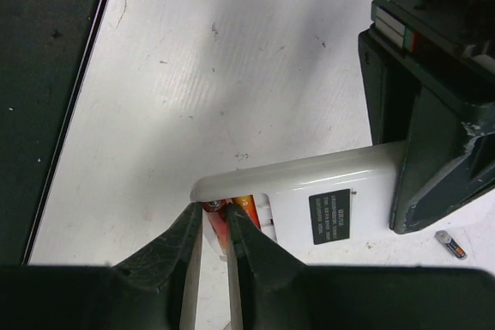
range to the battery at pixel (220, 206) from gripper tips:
0.7 centimeters
